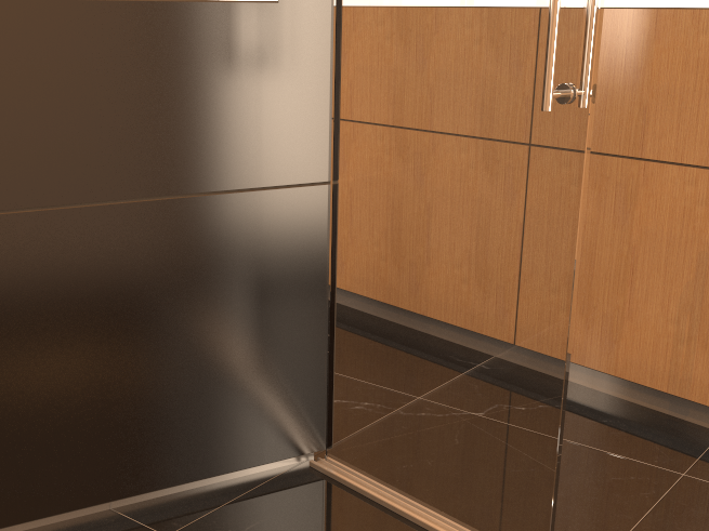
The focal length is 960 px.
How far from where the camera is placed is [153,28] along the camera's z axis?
8.17ft

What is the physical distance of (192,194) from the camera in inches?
105

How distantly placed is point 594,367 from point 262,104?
1.80 meters

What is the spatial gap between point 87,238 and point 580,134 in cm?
128

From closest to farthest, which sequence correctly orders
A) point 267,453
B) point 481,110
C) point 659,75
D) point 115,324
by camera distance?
point 481,110 < point 115,324 < point 267,453 < point 659,75

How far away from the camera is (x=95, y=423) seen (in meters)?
2.65

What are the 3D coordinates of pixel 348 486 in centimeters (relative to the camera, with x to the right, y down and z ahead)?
(-2, 69, 298)

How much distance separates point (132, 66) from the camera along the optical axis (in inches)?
97.7

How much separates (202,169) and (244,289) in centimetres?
38

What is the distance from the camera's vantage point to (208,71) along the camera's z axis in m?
2.60

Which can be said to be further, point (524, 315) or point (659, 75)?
point (659, 75)

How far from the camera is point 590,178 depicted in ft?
12.0

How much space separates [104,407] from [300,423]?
2.17ft

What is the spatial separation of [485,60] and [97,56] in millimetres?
974

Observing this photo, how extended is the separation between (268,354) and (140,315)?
45 centimetres

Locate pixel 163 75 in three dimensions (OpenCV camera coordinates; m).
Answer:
(-0.50, -0.50, 2.53)

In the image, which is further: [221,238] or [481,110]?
[221,238]

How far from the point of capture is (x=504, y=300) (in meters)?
2.47

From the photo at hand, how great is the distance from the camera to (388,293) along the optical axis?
2.78 meters

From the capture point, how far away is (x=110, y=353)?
2.63 m

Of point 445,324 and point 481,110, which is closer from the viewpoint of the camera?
point 481,110

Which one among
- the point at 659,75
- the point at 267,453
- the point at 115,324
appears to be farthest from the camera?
the point at 659,75

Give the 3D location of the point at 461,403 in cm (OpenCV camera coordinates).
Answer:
(29, 38, 263)
